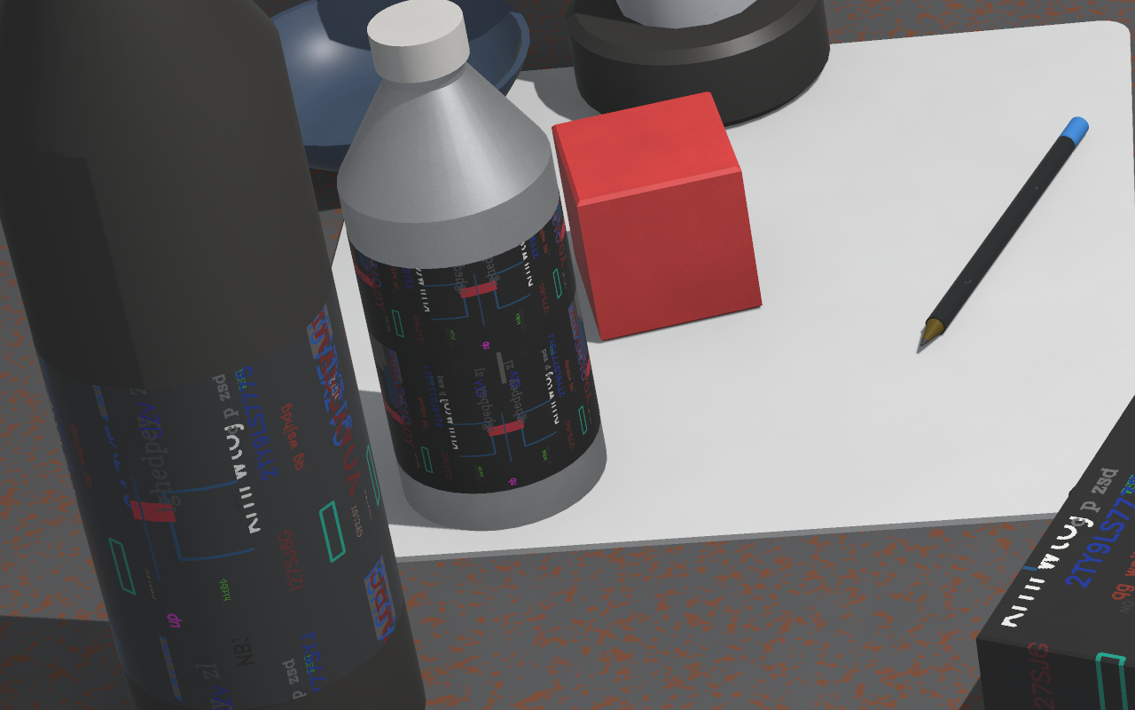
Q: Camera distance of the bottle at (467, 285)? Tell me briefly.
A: Maybe 128 centimetres.
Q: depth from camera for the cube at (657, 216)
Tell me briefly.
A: 139 centimetres.
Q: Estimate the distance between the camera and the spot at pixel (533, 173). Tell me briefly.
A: It's roughly 127 centimetres from the lens.
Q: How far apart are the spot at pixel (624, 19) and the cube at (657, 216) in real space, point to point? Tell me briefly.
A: Just about 16 centimetres.
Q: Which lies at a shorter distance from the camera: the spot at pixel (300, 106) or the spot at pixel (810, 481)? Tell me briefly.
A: The spot at pixel (810, 481), by the look of it.
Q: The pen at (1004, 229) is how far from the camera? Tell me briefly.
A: 142 centimetres, roughly.
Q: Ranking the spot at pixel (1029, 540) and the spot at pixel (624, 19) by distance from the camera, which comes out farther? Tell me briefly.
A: The spot at pixel (624, 19), by depth.
